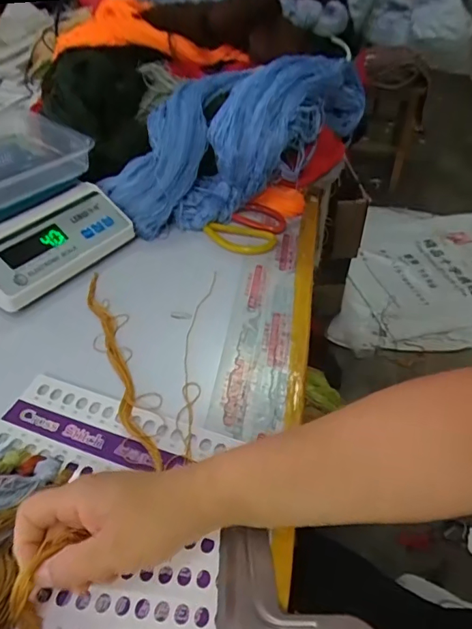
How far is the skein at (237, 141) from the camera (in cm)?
66.0
